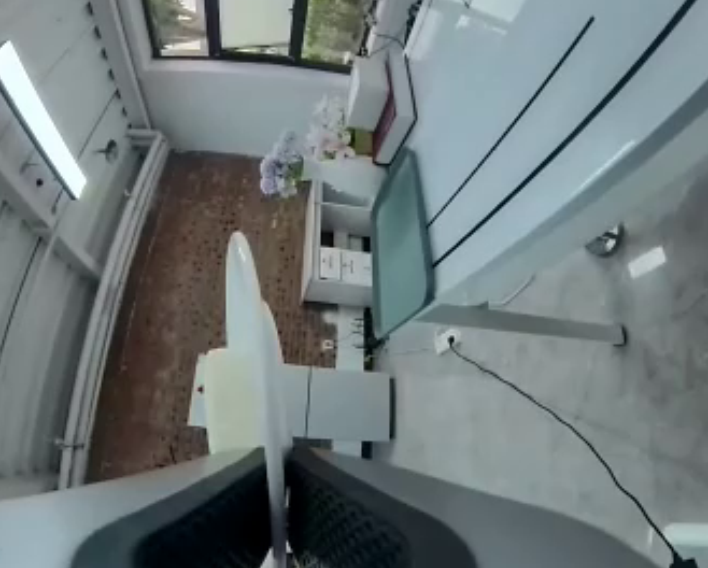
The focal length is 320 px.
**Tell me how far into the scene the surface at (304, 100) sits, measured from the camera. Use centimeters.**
approx. 318.6 cm

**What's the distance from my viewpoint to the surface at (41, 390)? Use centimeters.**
approx. 186.7 cm

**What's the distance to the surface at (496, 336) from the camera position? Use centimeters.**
approx. 150.6 cm

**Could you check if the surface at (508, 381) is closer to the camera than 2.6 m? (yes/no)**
yes

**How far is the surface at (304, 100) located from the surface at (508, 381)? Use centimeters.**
approx. 320.3 cm

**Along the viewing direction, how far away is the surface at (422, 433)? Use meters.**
approx. 1.987 m

